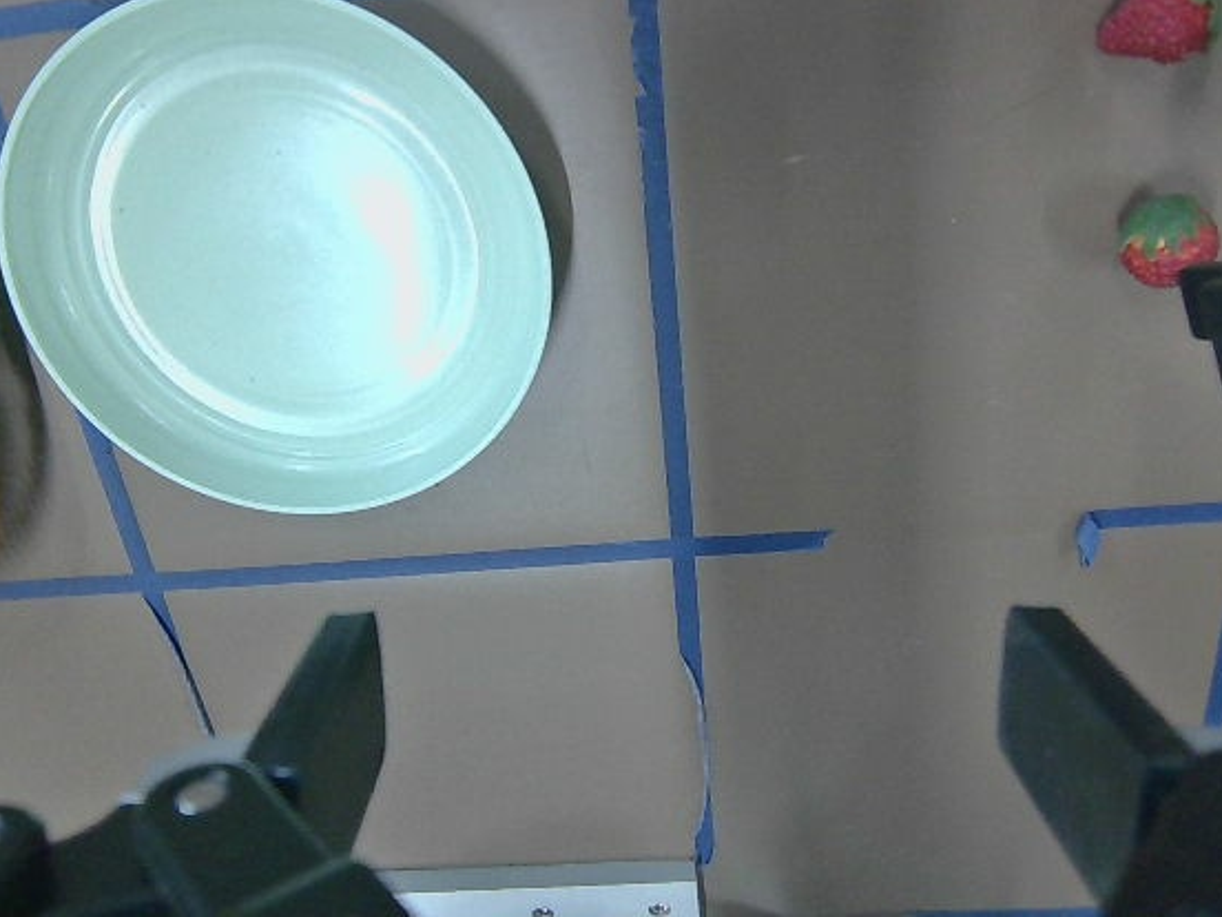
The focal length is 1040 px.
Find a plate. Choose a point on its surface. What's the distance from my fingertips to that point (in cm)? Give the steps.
Where the fingertips would meet: pixel (689, 633), depth ≈ 15.9 cm
Plate: pixel (224, 187), depth ≈ 37.1 cm
Ahead = object depth − fingertip depth = 37.1 − 15.9 = 21.2 cm
Right of the fingertips ≈ -15.2 cm
Down from the fingertips ≈ -10.9 cm
Straight-line distance = √(ahead² + right² + down²) = √(21.2² + (-15.2)² + (-10.9)²) = 28.3 cm
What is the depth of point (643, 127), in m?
0.36
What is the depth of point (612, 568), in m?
0.45
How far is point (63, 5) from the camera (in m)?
0.35
